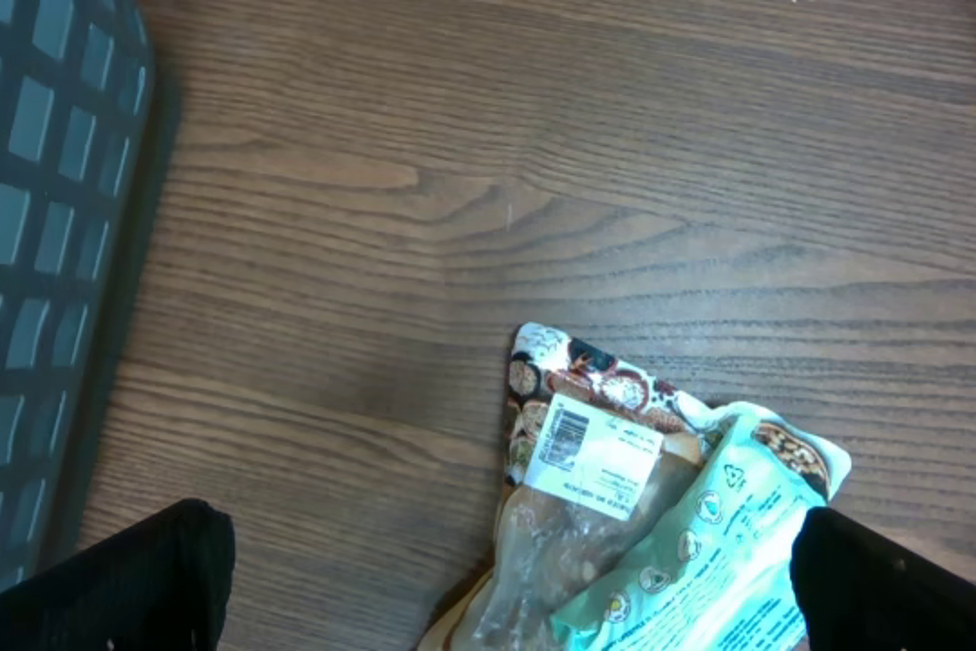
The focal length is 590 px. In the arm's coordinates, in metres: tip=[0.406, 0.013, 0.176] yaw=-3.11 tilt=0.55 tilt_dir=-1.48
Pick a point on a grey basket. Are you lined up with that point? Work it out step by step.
Grey basket: pixel (38, 64)
Where the gripper would land: (517, 441)
Error right in the image: about -0.155 m
Error up in the image: about 0.126 m
Image right, in the arm's axes = (cos(yaw), sin(yaw)) = (cos(-3.11), sin(-3.11)) = (-1.000, -0.032)
Image up, in the arm's axes = (-sin(yaw), cos(yaw)) = (0.032, -1.000)
Move = error right * image right + error up * image up = -0.155 * (-1.000, -0.032) + 0.126 * (0.032, -1.000) = (0.159, -0.121) m
Goal = tip + move = (0.406, 0.013) + (0.159, -0.121) = (0.565, -0.108) m
Distance to move = sqrt(0.159^2 + (-0.121)^2) = 0.200 m
Lined up (within 0.02 m)? 0.200 >= 0.02, so no
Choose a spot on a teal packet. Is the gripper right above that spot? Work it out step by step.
Teal packet: pixel (693, 594)
Where the gripper would land: (517, 441)
Error right in the image: about 0.067 m
Error up in the image: about -0.055 m
Image right, in the arm's axes = (cos(yaw), sin(yaw)) = (cos(-3.11), sin(-3.11)) = (-1.000, -0.032)
Image up, in the arm's axes = (-sin(yaw), cos(yaw)) = (0.032, -1.000)
Move = error right * image right + error up * image up = 0.067 * (-1.000, -0.032) + (-0.055) * (0.032, -1.000) = (-0.069, 0.053) m
Goal = tip + move = (0.406, 0.013) + (-0.069, 0.053) = (0.337, 0.066) m
Distance to move = sqrt((-0.069)^2 + 0.053^2) = 0.087 m
Lined up (within 0.02 m)? 0.087 >= 0.02, so no
